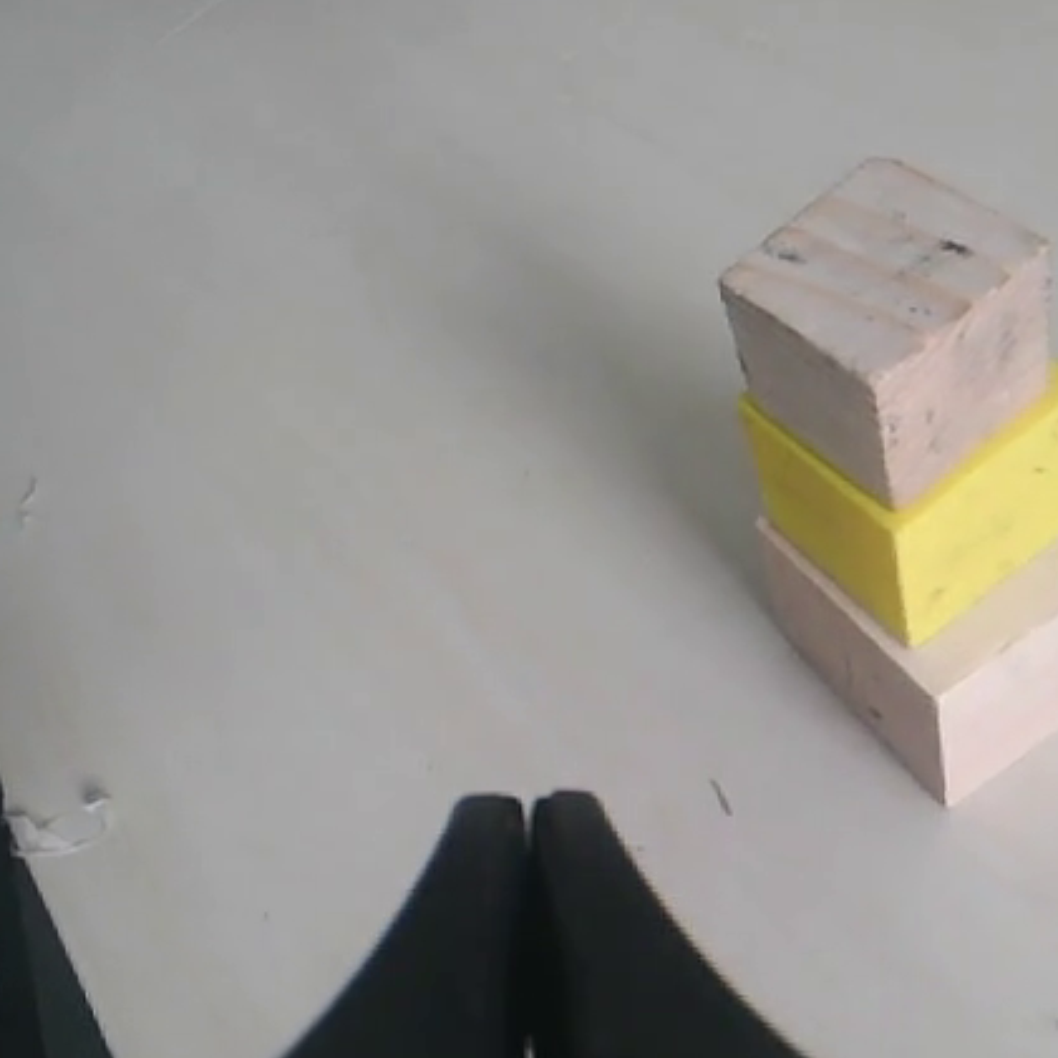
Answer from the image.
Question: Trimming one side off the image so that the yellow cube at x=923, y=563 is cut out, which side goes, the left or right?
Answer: right

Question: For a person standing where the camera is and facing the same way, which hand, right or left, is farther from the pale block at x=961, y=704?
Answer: left

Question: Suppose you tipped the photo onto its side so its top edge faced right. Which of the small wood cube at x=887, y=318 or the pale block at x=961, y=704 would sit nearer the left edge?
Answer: the pale block

